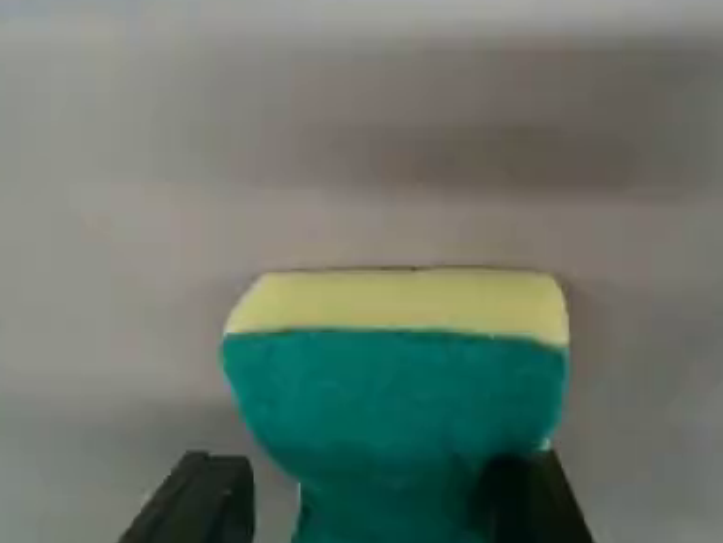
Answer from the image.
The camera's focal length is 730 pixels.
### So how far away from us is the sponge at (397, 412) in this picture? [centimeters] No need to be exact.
Approx. 14 centimeters.

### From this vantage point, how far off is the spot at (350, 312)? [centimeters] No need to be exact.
Approx. 14 centimeters.

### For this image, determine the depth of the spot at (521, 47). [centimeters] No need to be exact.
Approx. 14 centimeters.

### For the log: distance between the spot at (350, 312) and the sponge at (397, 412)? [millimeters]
Approx. 21 millimeters.

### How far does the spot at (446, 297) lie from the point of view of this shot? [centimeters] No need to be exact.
Approx. 14 centimeters.

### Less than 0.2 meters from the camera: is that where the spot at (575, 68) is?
Yes.

